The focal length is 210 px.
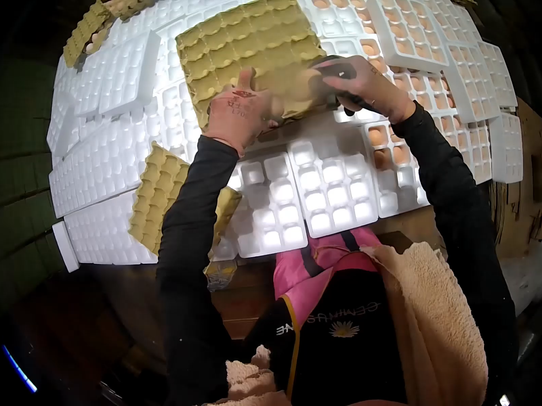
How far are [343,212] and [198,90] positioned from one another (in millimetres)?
470

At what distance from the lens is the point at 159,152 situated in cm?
46.7

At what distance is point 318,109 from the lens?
390mm

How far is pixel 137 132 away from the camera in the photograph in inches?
19.87

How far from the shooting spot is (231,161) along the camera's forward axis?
0.265 meters

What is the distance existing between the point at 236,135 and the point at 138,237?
1.630 feet

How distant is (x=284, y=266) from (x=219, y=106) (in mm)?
438

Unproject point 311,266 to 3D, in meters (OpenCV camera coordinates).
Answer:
(0.091, 0.147, 0.459)

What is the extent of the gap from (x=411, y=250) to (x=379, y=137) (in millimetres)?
347

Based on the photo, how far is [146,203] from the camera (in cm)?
50.5

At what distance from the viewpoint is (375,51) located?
0.403 m

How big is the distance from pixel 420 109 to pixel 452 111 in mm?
412

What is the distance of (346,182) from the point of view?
473 mm

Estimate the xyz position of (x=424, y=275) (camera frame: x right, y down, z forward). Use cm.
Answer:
(17.7, 8.7, 18.3)

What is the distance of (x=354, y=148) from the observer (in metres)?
0.452

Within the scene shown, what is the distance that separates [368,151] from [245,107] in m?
0.329

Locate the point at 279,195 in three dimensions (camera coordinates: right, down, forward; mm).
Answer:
(23, -20, 566)

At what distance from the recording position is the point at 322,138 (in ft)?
1.506
